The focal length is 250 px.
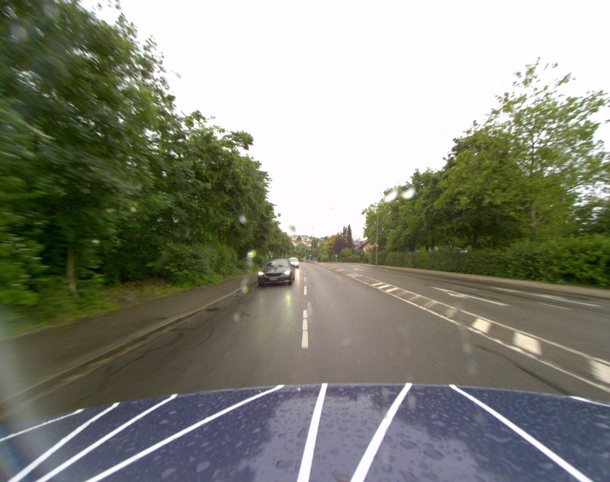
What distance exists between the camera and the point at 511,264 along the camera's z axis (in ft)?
46.2

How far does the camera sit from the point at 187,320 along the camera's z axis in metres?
7.03

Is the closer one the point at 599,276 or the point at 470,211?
the point at 599,276

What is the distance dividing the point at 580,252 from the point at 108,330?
18.2m

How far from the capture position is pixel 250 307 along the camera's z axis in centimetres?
864

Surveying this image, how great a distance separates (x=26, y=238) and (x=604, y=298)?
18.0m

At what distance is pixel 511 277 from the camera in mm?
14478

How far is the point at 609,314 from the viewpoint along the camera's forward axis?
6.26m

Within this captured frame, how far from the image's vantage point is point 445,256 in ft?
72.4

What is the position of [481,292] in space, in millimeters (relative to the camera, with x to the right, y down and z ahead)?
(8103, 2362, 10603)

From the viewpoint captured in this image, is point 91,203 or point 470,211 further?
point 470,211

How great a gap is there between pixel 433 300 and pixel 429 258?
1847 centimetres

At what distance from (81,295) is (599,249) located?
19529 mm

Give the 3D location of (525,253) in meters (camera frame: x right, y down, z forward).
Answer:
(12.84, 0.74, 13.37)

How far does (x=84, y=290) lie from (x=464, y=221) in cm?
2006

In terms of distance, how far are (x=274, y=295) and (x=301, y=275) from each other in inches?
432

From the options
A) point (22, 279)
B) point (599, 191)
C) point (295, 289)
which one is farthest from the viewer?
point (599, 191)

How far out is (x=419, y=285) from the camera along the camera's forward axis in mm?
13212

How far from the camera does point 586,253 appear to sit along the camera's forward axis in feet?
34.5

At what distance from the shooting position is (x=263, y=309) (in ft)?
26.7

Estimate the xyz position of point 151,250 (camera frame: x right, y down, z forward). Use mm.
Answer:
(-7054, 486, 12195)

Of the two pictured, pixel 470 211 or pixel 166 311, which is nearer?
pixel 166 311

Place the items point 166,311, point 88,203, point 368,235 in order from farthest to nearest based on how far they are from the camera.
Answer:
point 368,235 > point 166,311 > point 88,203
